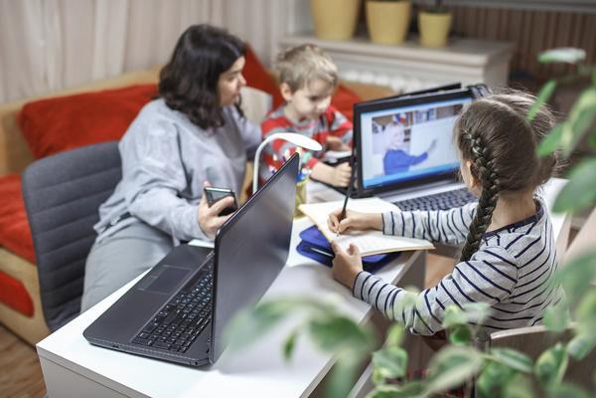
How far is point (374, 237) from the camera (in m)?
1.516
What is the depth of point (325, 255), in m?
1.473
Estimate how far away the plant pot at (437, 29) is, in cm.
326.9
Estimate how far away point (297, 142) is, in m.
1.413
